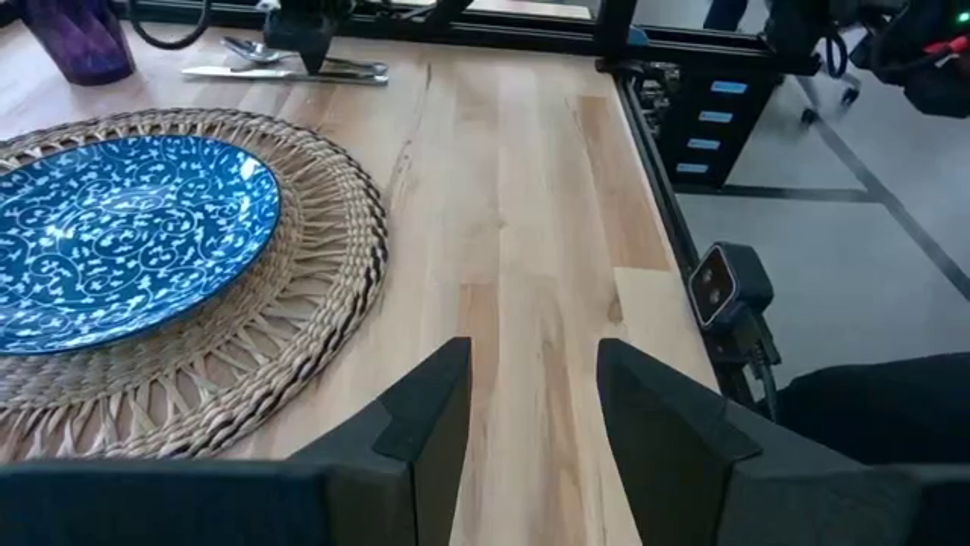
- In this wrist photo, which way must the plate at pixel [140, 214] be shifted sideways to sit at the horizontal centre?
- Right.
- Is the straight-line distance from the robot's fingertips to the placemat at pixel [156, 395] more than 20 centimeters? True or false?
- True.
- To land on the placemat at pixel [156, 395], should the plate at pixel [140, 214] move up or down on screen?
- Down.
